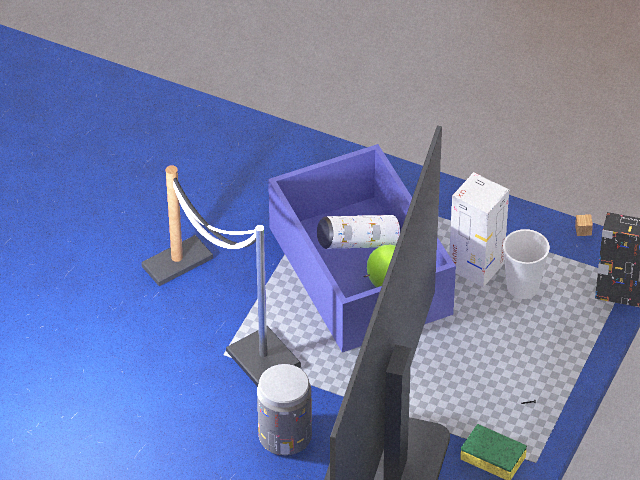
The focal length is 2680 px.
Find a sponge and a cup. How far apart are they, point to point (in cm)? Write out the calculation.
Sponge: at (493, 452), depth ≈ 417.1 cm
Cup: at (524, 262), depth ≈ 434.3 cm
Difference in the image plane ≈ 30.1 cm
Depth difference = 434.3 - 417.1 = 17.2 cm
Straight-line distance = √(difference in the image plane² + depth difference²) = √(30.1² + 17.2²) = 34.7 cm
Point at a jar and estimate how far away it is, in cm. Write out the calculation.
Pixel: (284, 409)
Edge pixels: (284, 364), (284, 454)
Apparent span = 454 - 364 = 90 px
True span ≈ 14.8 cm
Depth = focal length × true span / apparent span = 2680 × 14.8 / 90 = 440.7 cm
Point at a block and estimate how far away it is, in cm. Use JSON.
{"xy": [583, 225], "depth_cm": 450.1}
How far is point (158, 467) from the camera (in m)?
4.192
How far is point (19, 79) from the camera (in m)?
4.775
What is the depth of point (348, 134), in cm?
563.6
